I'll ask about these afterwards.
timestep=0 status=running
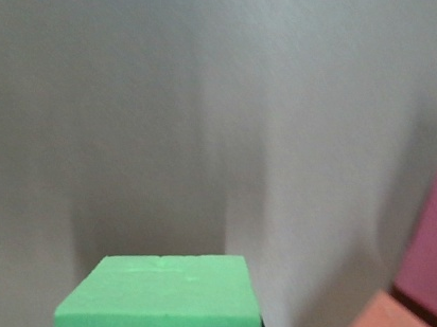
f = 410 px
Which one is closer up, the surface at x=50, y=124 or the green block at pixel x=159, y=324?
green block at pixel x=159, y=324

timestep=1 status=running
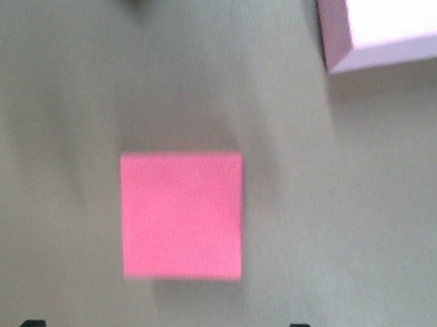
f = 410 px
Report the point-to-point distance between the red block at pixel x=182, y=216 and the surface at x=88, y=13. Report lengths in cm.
14.8

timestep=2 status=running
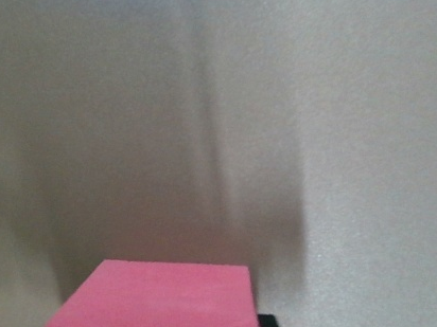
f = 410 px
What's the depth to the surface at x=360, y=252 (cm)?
16.2

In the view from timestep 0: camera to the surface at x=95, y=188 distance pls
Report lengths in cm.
19.7

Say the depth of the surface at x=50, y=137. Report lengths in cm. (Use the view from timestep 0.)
19.6

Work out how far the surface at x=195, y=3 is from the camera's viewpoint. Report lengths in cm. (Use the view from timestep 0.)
19.8

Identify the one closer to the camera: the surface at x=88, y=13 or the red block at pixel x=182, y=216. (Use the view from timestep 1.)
red block at pixel x=182, y=216

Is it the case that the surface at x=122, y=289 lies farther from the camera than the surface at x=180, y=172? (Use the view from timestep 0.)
no

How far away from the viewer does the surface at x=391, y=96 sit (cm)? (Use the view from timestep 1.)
24.8

